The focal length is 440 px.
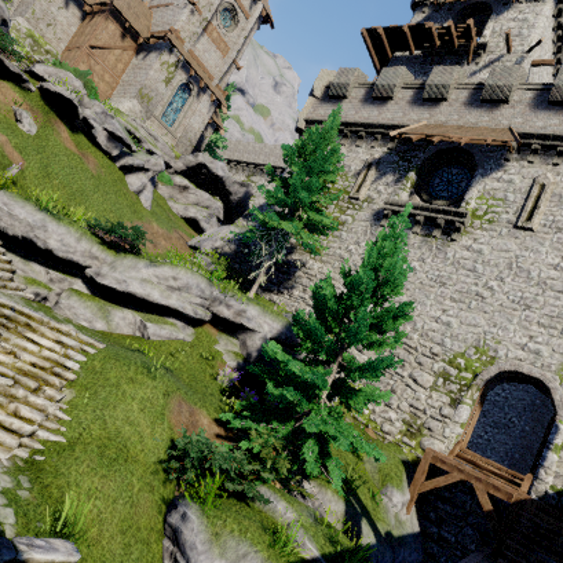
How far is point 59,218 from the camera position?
562 inches

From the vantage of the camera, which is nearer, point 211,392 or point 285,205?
point 211,392

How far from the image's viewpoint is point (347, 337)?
11.1 m

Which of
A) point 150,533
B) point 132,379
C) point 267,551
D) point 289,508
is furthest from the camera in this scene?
point 132,379

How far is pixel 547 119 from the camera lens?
63.6 feet

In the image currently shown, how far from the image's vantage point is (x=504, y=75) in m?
20.9

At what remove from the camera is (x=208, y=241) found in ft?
84.7

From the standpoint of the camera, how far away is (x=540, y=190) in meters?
18.5

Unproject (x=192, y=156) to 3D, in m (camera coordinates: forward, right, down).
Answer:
(33.18, -6.40, -8.94)

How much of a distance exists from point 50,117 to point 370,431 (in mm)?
19857

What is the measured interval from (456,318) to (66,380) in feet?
48.1

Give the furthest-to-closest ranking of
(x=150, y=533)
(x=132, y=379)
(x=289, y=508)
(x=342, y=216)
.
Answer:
(x=342, y=216)
(x=132, y=379)
(x=289, y=508)
(x=150, y=533)

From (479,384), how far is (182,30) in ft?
107

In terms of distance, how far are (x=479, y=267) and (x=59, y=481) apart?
17.0 m

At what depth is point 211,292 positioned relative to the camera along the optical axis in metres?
15.3

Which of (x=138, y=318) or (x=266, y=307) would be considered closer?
(x=138, y=318)

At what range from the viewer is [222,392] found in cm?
1292

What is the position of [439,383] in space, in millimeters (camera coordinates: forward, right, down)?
(17305, 6457, 4188)

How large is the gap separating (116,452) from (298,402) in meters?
3.96

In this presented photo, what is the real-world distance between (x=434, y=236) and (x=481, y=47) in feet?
58.9

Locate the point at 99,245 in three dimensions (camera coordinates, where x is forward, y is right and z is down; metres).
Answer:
(14.31, -5.67, -1.05)

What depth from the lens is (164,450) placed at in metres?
9.16

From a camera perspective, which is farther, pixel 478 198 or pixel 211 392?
pixel 478 198
